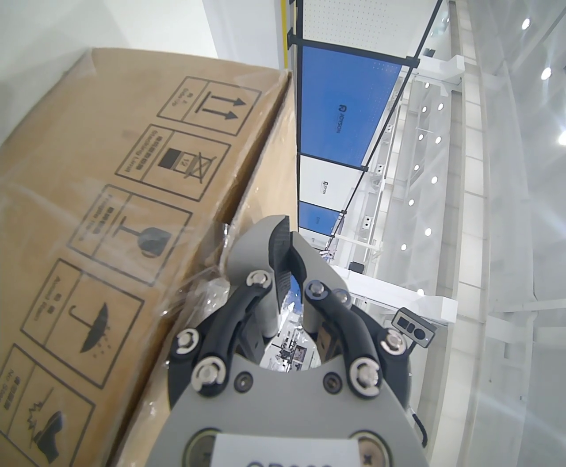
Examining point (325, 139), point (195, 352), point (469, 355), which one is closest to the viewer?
point (195, 352)

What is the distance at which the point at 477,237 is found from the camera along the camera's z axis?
14.001 ft

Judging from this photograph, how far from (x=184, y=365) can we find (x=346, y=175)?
139.41 inches

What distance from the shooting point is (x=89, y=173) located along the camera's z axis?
98 millimetres

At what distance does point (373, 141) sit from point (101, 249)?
3.081 meters

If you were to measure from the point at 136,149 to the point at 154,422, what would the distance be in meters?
0.123

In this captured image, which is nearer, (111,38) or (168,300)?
(168,300)

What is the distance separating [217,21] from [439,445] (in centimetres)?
674.6

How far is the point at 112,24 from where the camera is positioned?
0.493ft

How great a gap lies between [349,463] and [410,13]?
240.1 cm

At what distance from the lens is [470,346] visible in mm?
3985

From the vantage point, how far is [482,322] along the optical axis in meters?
4.021

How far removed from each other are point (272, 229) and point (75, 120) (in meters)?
0.130

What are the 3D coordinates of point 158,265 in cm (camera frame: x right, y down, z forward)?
(-5.1, 1.3, 8.2)

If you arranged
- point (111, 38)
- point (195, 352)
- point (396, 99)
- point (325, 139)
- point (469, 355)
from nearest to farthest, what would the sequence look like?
point (195, 352) < point (111, 38) < point (396, 99) < point (325, 139) < point (469, 355)

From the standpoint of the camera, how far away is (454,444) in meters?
3.645

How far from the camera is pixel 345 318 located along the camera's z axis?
7.5 cm

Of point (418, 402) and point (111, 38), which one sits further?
point (418, 402)

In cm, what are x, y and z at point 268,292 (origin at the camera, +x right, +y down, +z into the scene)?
(-0.8, 2.4, 8.6)

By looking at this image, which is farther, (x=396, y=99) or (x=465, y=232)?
(x=465, y=232)

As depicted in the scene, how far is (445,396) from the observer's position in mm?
3863

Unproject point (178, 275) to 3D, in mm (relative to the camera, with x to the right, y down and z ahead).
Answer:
(-42, 16, 81)

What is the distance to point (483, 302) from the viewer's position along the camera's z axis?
4059 mm
